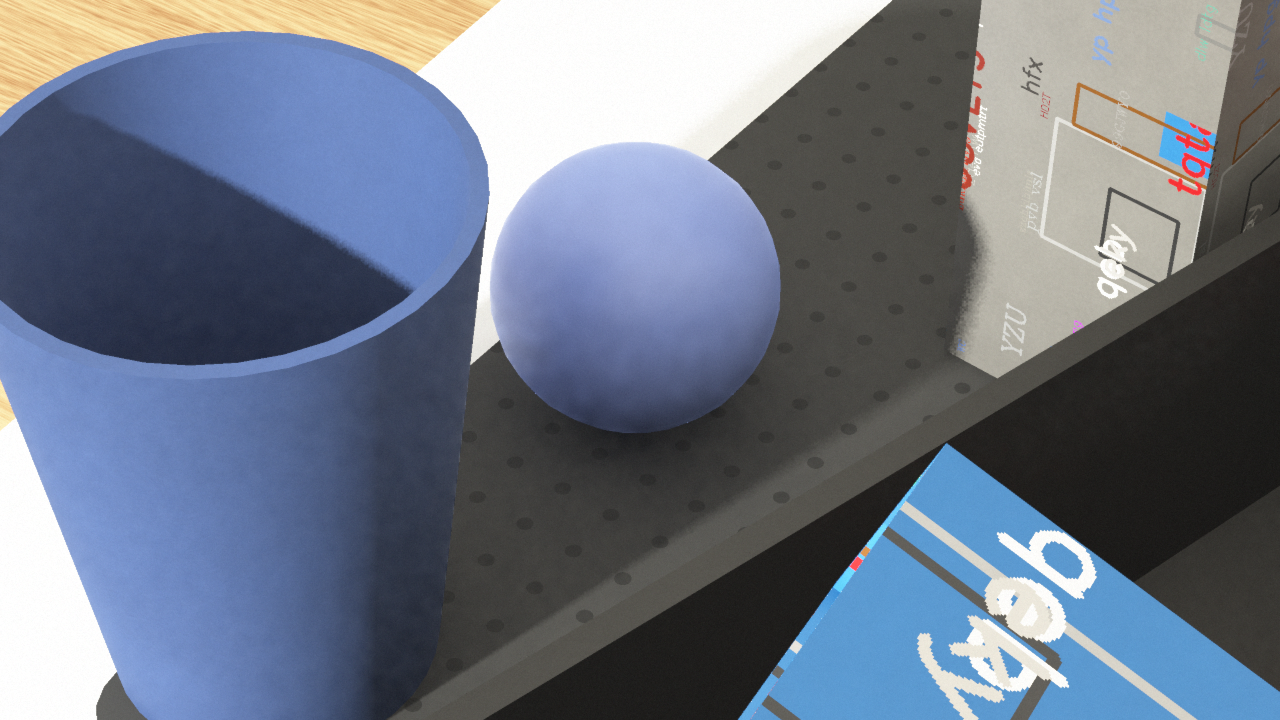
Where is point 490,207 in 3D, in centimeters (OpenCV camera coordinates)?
(-3.3, -3.3, 60.3)

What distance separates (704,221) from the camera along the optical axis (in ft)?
1.699

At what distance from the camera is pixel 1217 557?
0.523m

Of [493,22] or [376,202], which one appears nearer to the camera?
[376,202]

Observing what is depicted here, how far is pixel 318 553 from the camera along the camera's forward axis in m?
0.449

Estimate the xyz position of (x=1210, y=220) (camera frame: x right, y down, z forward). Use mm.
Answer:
(104, -25, 506)

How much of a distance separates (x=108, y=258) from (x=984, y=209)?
16.9cm

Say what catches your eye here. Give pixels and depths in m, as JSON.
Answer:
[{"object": "cup", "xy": [264, 467], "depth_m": 0.428}]

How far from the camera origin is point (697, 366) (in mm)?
520

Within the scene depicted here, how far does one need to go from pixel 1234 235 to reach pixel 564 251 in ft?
0.412

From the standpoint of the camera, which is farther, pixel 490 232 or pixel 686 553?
pixel 490 232

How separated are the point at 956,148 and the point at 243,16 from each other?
3.786 ft

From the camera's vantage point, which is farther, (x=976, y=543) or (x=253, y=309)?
(x=253, y=309)

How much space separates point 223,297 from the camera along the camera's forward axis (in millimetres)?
499

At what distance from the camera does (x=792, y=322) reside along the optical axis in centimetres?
57.5

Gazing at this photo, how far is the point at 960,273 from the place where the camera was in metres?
0.552

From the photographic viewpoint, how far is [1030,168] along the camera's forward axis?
0.523 m

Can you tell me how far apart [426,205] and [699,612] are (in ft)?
0.300
